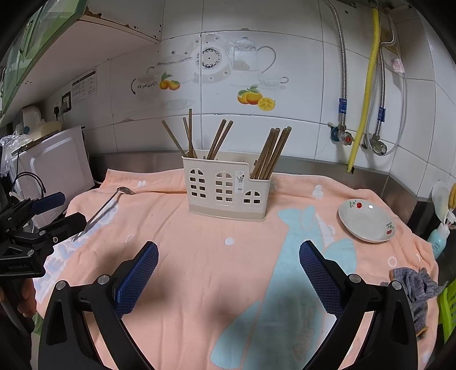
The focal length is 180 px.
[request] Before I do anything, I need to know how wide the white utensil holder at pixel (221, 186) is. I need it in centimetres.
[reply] 18.6
